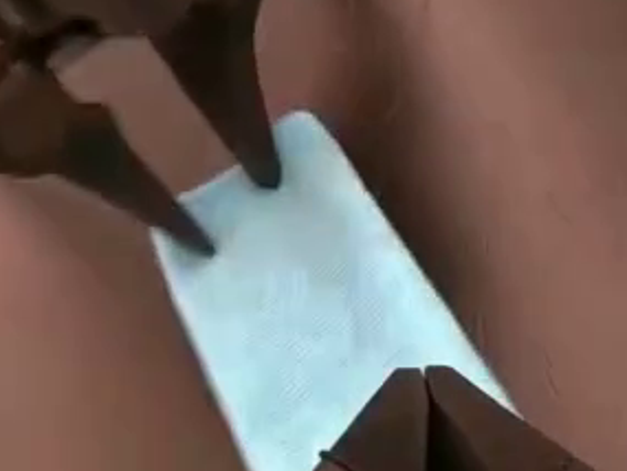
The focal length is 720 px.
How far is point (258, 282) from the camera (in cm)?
25.8
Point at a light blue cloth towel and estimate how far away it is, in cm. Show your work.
Location: (311, 307)
Edge pixels: (196, 351), (408, 252)
Size in pixels = √((408 − 196)² + (351 − 252)²) = 234 px
Real size ≈ 8.3 cm
Distance = focal length × real size / size in pixels = 720 × 8.3 / 234 = 25.5 cm
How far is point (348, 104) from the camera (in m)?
0.277
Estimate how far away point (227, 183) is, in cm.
28.2
